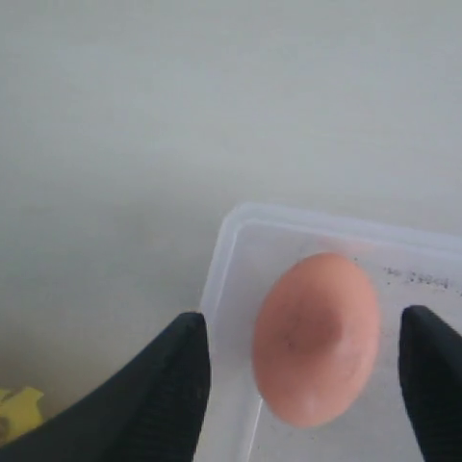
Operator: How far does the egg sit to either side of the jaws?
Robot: 5 millimetres to the right
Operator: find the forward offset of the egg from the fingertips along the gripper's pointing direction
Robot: 24 millimetres
